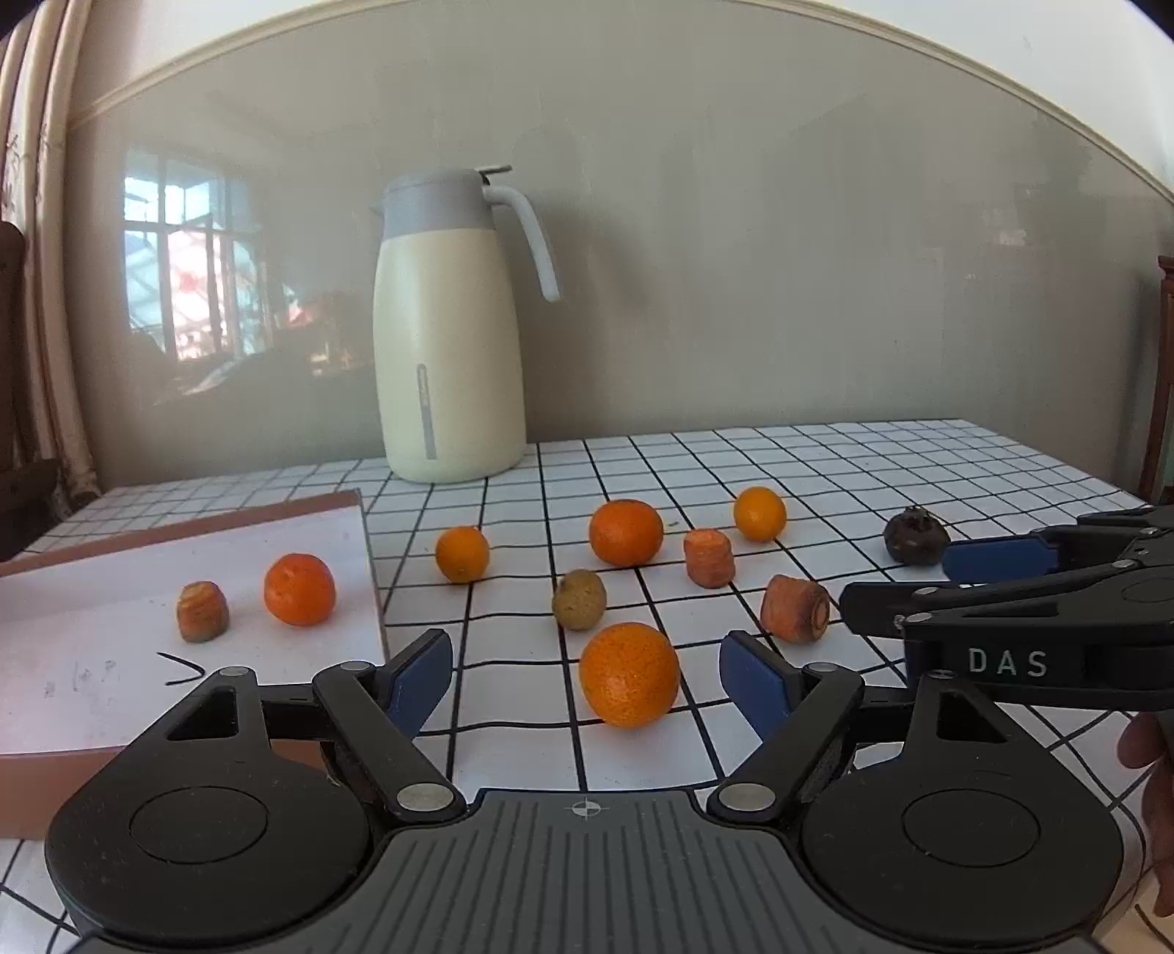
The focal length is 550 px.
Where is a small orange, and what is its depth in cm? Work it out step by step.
Position in the image: (629, 671)
Opposite edges: (586, 696), (674, 651)
Size in the image = √((674 - 586)² + (696 - 651)²) = 99 px
Actual size ≈ 3.6 cm
Depth = focal length × actual size / size in the image = 550 × 3.6 / 99 = 20.0 cm
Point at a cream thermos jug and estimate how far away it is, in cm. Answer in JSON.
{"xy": [446, 319], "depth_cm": 42.0}
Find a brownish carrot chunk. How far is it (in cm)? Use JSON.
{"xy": [797, 607], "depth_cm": 22.6}
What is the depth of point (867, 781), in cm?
5.9
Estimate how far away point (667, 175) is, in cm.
51.9
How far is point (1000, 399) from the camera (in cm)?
65.5
